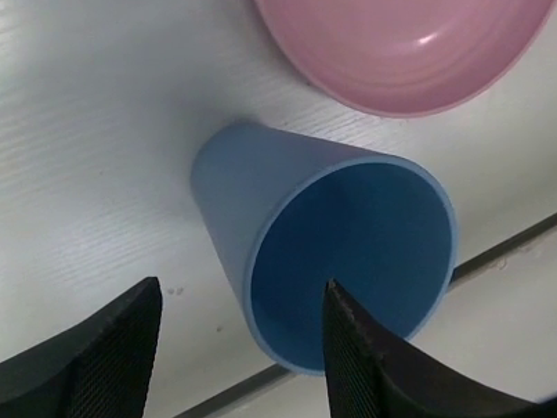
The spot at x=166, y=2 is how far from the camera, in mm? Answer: Roughly 260mm
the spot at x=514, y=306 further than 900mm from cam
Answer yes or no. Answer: No
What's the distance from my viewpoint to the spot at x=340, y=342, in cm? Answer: Roughly 10.6cm
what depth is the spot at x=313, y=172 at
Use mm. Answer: Roughly 175mm
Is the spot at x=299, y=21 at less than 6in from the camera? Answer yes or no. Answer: No
